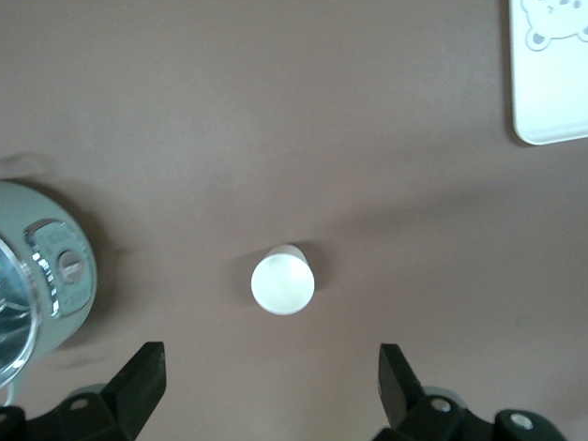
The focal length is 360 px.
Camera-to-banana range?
I don't see the banana anywhere in the frame.
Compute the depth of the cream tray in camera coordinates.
467 mm, roughly.
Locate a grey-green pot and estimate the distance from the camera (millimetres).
(x=30, y=278), 394 mm
